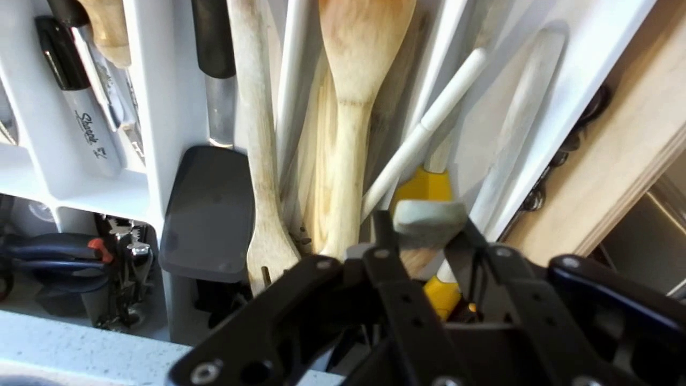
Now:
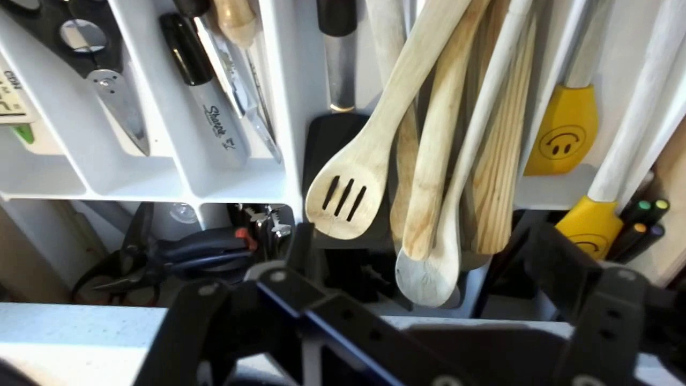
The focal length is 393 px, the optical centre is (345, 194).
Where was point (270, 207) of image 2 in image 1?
[133, 223]
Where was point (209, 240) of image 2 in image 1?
[60, 245]
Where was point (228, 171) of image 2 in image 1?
[98, 178]
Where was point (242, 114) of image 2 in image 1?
[116, 128]
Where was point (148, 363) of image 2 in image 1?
on the gripper
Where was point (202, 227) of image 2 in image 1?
[59, 229]
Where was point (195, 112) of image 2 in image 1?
[68, 116]
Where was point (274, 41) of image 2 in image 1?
[140, 70]
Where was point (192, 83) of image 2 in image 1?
[64, 88]
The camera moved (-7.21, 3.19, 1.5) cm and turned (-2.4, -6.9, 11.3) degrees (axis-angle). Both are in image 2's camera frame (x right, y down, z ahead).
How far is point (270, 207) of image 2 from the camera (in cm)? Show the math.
Match in image 1: (133, 223)
Lens distortion: small
Without the rotation = (133, 223) rotated by (2.4, 6.9, -11.3) degrees = (199, 240)
Parallax in x = 199 − 270 = -71 px
Pixels from centre = 199 − 345 = -146 px
Depth = (focal length × move right − pixels from centre × move ahead) / parallax = (393 × (-7.21) − (-146) × 1.5) / (-71) = (-2833.53 − (-219)) / (-71) = -2614.53 / (-71) = 36.8 cm
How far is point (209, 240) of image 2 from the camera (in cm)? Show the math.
Match in image 1: (60, 245)
Lens distortion: small
Without the rotation = (60, 245) rotated by (2.4, 6.9, -11.3) degrees = (140, 271)
Parallax in x = 140 − 209 = -69 px
Pixels from centre = 140 − 345 = -205 px
Depth = (focal length × move right − pixels from centre × move ahead) / parallax = (393 × (-7.21) − (-205) × 1.5) / (-69) = (-2833.53 − (-307.5)) / (-69) = -2526.03 / (-69) = 36.6 cm
